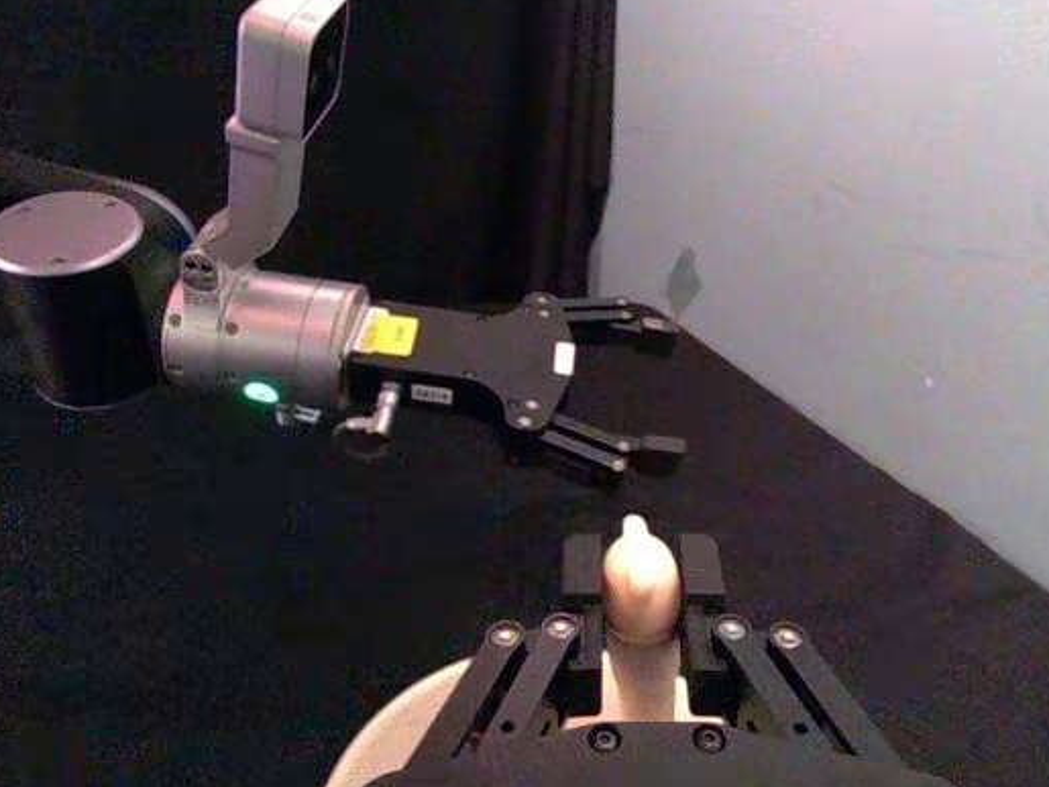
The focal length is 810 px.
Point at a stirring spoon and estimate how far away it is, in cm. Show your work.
Location: (640, 580)
Edges: (601, 581), (681, 581)
Span in the image = 681 - 601 = 80 px
True span: about 1.5 cm
Distance from the camera = focal length * true span / span in the image = 810 * 1.5 / 80 = 15.2 cm
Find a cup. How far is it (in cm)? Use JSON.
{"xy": [365, 755], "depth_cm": 22.8}
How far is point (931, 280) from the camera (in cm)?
52.9
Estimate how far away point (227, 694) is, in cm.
32.8
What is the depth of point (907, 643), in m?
0.395
